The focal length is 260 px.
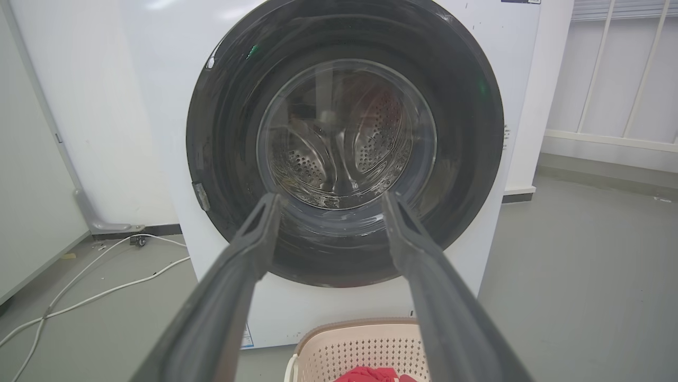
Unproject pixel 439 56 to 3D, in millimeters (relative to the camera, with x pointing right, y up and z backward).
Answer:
(143, 175, -356)

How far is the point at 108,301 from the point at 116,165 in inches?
19.24

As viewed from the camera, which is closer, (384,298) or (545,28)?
(384,298)

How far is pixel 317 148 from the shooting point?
0.469 m

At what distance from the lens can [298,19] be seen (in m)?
0.328

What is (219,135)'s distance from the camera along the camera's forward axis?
0.381m

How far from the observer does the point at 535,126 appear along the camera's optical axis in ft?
3.601

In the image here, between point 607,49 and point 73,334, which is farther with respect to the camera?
point 607,49

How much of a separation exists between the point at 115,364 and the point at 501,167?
3.179 feet

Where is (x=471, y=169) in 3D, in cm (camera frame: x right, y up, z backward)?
(22.3, 2.3, -42.7)

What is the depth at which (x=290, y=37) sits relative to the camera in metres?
0.339

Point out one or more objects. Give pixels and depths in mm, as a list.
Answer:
- laundry basket [360,344]: 536 mm

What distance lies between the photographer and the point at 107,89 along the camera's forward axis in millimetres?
859

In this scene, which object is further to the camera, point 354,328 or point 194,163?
point 354,328

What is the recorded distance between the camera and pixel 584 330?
622 millimetres

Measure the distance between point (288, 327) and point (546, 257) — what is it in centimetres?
88.2

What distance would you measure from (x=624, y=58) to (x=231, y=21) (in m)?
1.977

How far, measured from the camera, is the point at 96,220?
104.5cm
